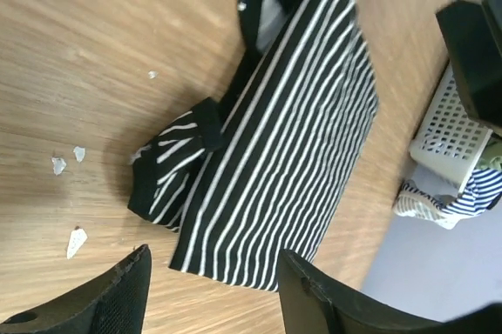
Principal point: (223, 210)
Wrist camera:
Estimate the small white scrap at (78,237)'s position minus the fingertip point, component-wise along the camera axes x right, y down, z forward, in centimeters. -> -6.9, -0.5, 2.0
